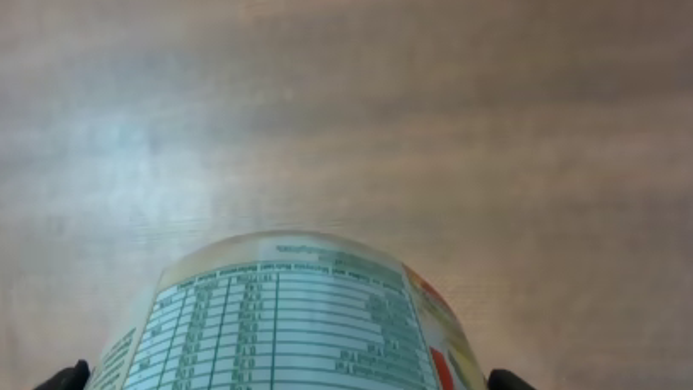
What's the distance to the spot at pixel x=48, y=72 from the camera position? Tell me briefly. Looks like 265 millimeters.
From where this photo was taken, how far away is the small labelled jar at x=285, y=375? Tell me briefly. The camera is 65 millimeters from the small labelled jar at x=285, y=375.
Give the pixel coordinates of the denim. I can't spot any denim.
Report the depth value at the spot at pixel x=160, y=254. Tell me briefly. 247 millimeters.
